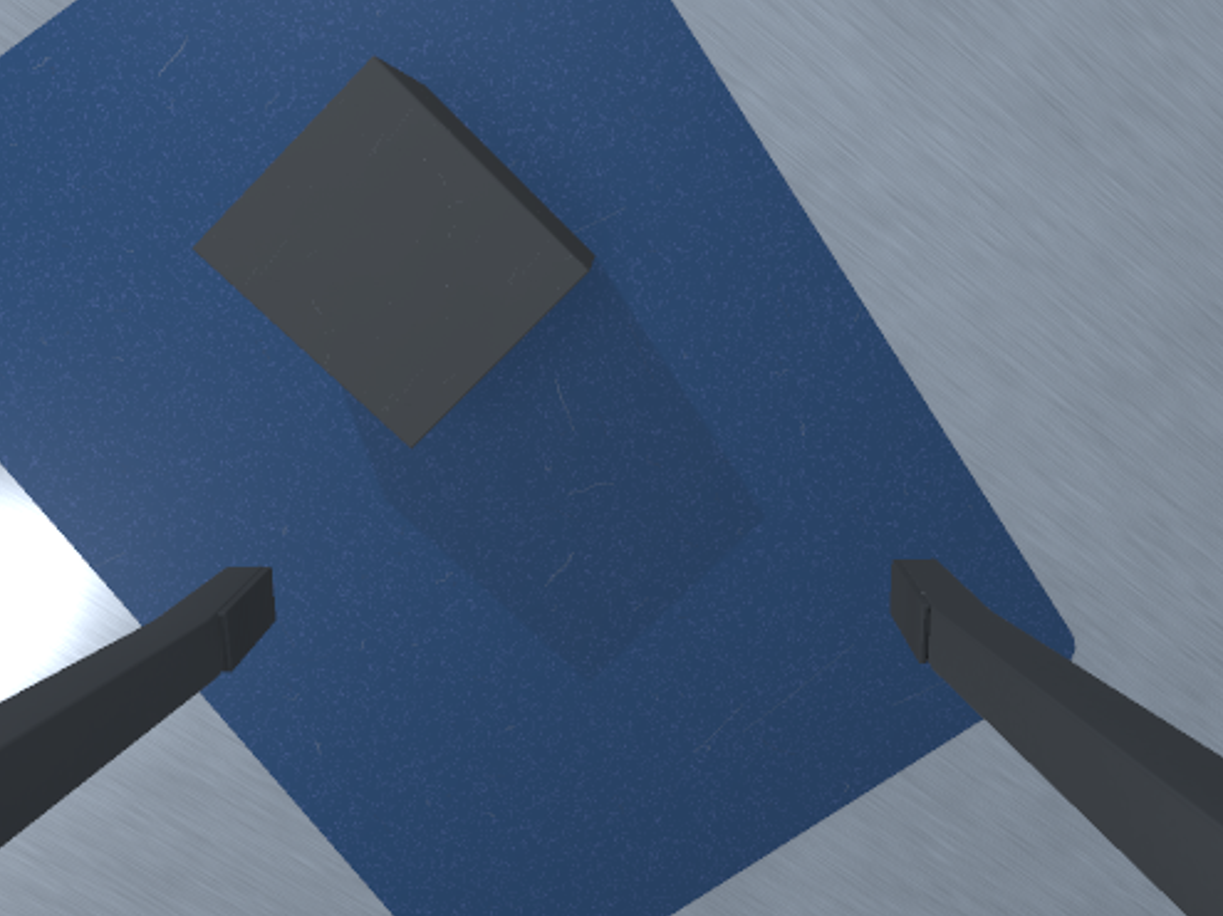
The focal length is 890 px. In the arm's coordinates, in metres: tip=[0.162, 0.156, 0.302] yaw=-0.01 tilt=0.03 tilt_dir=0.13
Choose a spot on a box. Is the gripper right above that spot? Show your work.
Box: pixel (397, 251)
Spot straight below the gripper: (605, 318)
Offset right in the image ≈ -0.080 m
Offset up in the image ≈ 0.041 m
Image right, in the arm's axes = (cos(yaw), sin(yaw)) = (cos(-0.01), sin(-0.01)) = (1.000, -0.010)
Image up, in the arm's axes = (-sin(yaw), cos(yaw)) = (0.010, 1.000)
Move = offset right · image right + offset up · image up = -0.080 · (1.000, -0.010) + 0.041 · (0.010, 1.000) = (-0.080, 0.042) m
New position = tip + move = (0.162, 0.156) + (-0.080, 0.042) = (0.082, 0.198) m
Length of the move = √((-0.080)² + 0.042²) = 0.090 m
Lined up (within 0.02 m)? 0.090 ≥ 0.02, so no
